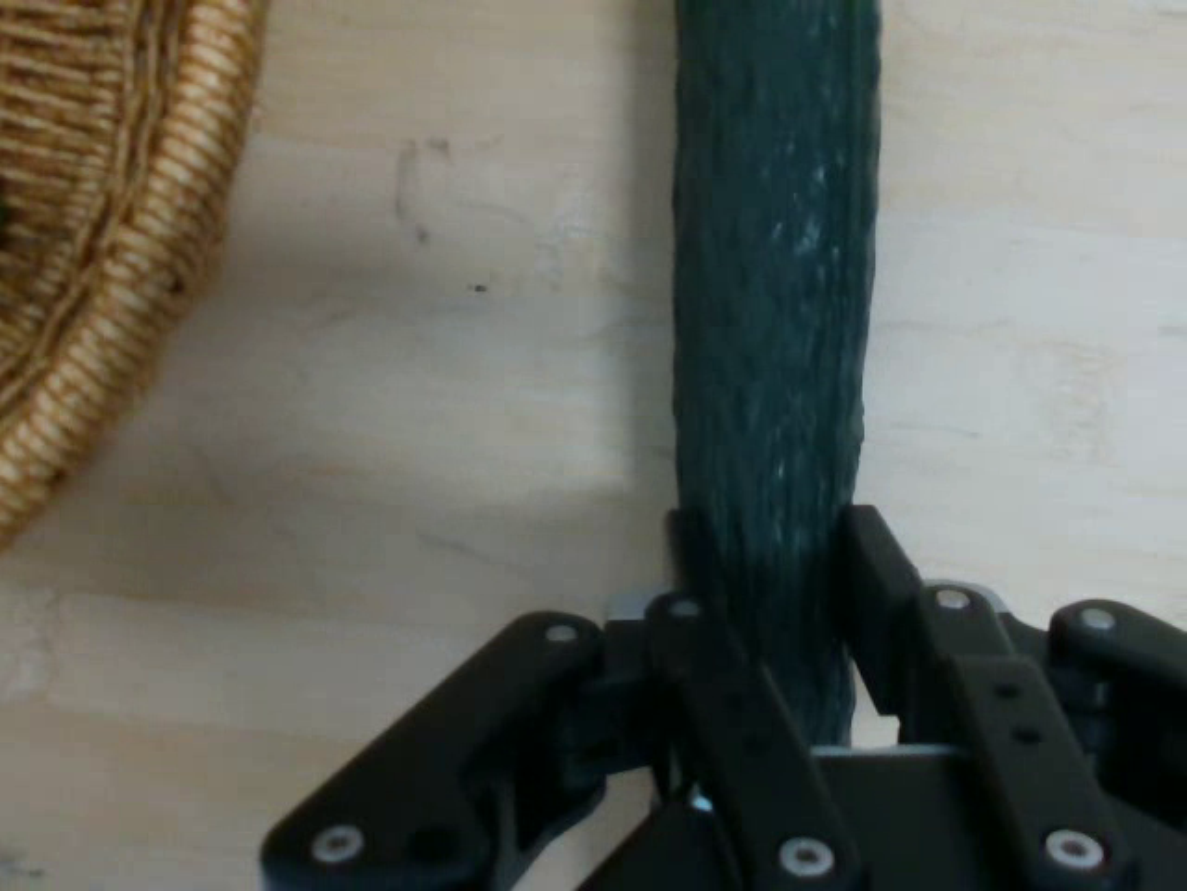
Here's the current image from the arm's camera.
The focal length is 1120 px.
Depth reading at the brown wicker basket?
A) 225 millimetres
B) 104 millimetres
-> A)
